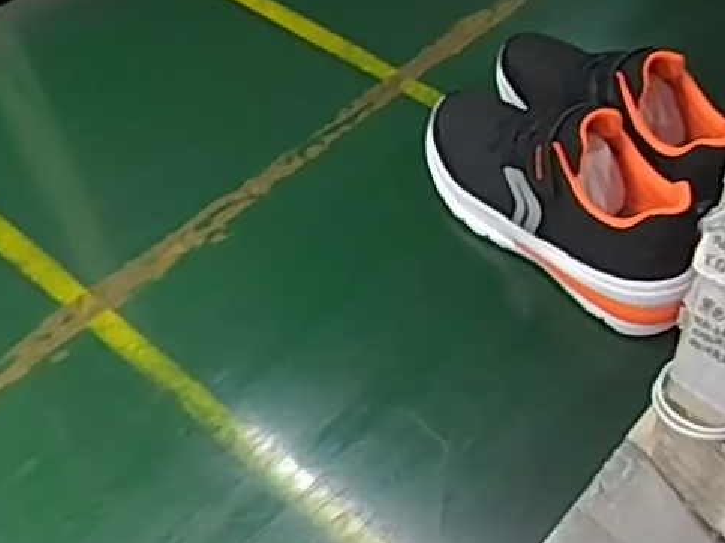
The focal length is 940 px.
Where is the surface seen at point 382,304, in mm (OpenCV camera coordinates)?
(17, 26, 744)

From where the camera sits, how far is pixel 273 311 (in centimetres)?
77.0

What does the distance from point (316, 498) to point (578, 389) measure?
196 millimetres

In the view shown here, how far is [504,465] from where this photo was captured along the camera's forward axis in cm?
64.5

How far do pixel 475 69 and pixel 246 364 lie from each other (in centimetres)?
34.7

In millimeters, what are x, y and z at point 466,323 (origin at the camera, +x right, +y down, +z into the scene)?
(80, 40, 720)

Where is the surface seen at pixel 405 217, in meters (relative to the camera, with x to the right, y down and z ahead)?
(0.035, -0.044, 0.765)

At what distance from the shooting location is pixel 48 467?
651 millimetres

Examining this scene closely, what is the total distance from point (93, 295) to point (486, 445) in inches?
12.51

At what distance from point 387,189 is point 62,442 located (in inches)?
12.23

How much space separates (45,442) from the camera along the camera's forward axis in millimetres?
664

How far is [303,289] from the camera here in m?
0.76

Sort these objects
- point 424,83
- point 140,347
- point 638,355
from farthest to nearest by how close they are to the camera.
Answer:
point 424,83 → point 140,347 → point 638,355

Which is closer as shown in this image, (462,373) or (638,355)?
(638,355)

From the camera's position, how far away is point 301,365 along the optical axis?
769mm

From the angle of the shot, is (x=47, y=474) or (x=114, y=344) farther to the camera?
(x=114, y=344)

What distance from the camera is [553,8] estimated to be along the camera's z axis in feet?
3.65

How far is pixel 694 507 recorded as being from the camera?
56.3 cm

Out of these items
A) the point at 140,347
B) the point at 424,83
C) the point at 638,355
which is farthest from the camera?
the point at 424,83

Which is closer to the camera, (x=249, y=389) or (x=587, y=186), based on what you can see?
(x=587, y=186)

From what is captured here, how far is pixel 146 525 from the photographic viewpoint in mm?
616

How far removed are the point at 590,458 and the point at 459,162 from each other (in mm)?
269

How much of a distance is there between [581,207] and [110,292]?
1.200ft
